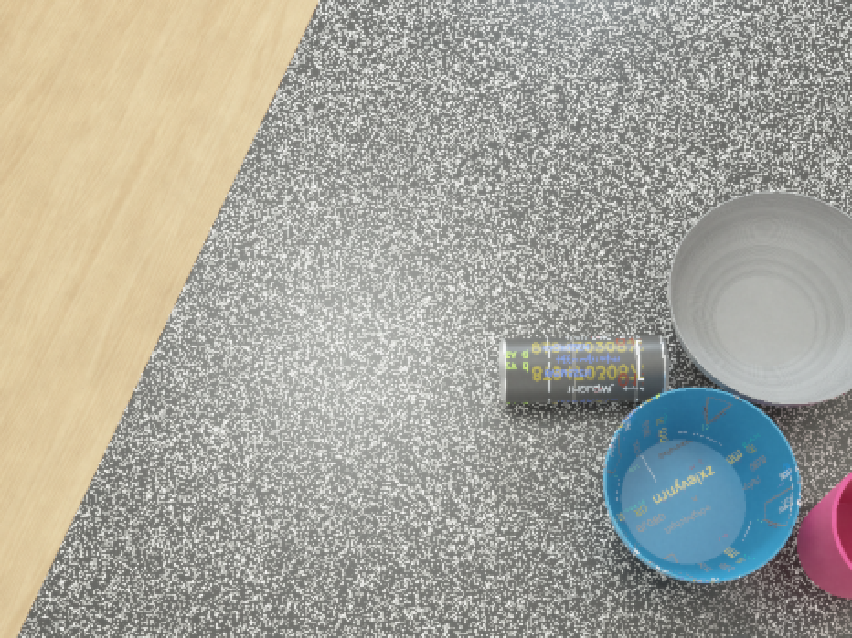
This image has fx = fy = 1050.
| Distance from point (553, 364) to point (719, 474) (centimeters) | 16 |
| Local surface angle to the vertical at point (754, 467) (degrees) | 18 |
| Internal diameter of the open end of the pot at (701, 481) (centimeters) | 14 |
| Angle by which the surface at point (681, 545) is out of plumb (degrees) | 90 |
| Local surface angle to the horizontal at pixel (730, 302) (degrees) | 1 |
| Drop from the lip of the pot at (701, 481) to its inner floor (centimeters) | 8 |
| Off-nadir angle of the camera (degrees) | 19 |
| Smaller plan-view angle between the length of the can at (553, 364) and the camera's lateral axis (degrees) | 0 |
